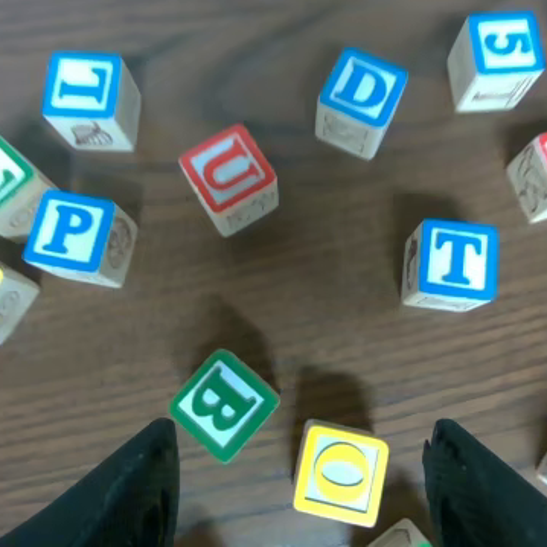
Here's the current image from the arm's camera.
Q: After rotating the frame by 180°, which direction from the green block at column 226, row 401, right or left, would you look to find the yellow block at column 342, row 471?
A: left
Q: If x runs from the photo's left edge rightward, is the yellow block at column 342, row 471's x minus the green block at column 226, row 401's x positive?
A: yes
